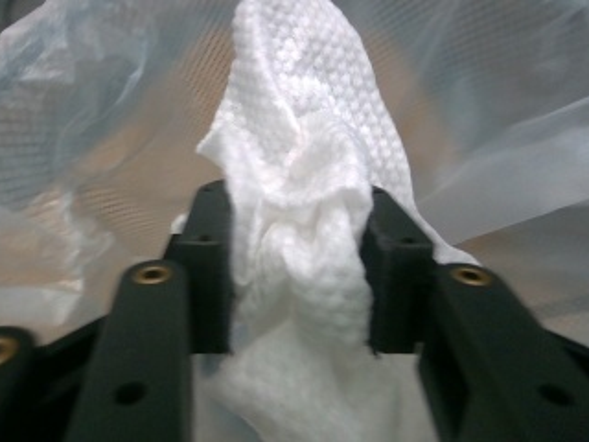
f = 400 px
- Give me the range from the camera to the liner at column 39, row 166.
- About 114 mm from the camera.
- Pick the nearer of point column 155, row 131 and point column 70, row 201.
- Closer: point column 70, row 201
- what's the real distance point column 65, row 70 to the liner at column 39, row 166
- My estimate is 29 mm.
